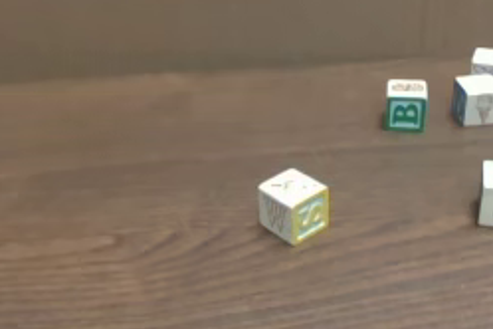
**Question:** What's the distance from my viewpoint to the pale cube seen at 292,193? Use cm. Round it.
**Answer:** 38

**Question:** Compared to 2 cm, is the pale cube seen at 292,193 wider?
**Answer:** Yep.

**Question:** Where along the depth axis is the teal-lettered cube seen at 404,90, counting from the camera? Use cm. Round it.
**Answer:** 49

